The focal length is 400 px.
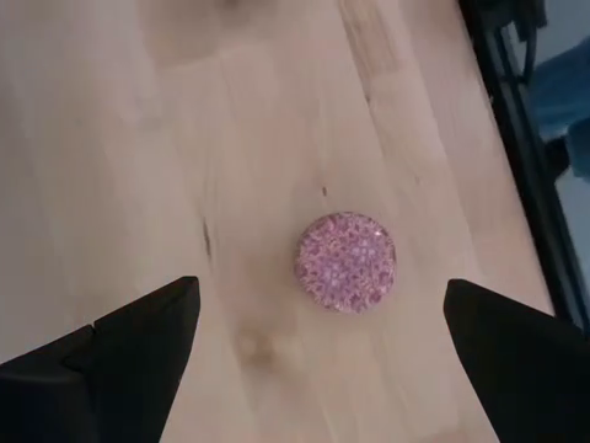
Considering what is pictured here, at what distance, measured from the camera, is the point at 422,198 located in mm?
302

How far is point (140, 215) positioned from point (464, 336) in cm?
23.2

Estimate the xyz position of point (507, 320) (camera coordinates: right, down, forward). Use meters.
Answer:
(0.043, 0.020, 0.081)

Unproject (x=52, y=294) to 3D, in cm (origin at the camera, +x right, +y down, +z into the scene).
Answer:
(-16.4, 4.9, 26.1)

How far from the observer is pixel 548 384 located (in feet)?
0.23

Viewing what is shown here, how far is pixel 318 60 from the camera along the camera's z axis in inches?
11.81

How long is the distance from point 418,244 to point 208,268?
15.5 cm

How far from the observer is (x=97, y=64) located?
278 millimetres

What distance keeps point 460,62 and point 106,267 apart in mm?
307

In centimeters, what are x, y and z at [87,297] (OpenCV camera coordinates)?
(-14.1, 5.1, 26.4)

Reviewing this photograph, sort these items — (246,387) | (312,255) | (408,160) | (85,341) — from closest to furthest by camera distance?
(85,341)
(312,255)
(246,387)
(408,160)

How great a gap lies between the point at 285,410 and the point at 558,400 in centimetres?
23.6

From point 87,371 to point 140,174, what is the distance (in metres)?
0.24

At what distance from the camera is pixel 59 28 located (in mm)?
276

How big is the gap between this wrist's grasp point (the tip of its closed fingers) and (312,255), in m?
0.14

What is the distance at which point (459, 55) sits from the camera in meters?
0.32

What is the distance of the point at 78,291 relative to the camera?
264 millimetres

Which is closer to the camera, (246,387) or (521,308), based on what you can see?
(521,308)

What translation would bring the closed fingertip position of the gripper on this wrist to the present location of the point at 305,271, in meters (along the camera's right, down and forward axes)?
(-0.001, 0.011, 0.137)

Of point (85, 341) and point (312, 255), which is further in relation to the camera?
point (312, 255)

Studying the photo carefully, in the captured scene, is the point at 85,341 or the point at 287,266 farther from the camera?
the point at 287,266

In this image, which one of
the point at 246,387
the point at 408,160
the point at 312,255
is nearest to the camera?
the point at 312,255

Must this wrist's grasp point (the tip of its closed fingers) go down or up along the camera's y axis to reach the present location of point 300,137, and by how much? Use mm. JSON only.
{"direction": "up", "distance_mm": 82}

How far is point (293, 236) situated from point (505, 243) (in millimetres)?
165

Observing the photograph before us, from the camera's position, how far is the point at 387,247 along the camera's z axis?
0.25 m

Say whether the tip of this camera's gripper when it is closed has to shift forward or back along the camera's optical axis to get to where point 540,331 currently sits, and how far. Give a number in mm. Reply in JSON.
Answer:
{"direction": "back", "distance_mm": 36}

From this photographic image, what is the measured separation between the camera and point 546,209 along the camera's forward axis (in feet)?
1.02
